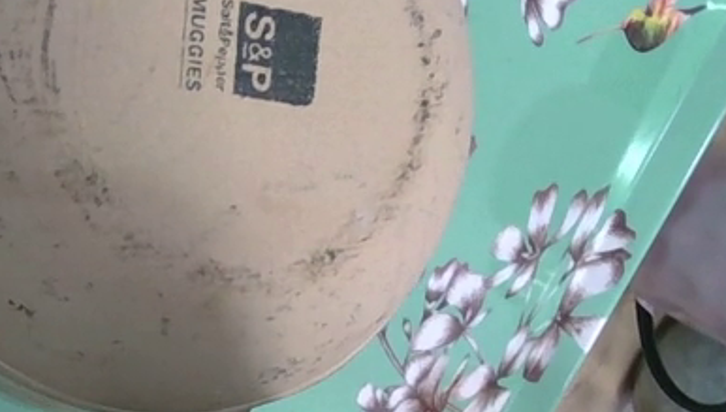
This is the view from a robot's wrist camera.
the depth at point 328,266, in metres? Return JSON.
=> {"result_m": 0.112}
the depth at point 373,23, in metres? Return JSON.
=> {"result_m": 0.112}
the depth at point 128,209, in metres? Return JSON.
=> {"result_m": 0.096}
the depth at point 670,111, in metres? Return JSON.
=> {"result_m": 0.384}
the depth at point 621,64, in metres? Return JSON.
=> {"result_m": 0.340}
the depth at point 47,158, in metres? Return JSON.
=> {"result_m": 0.091}
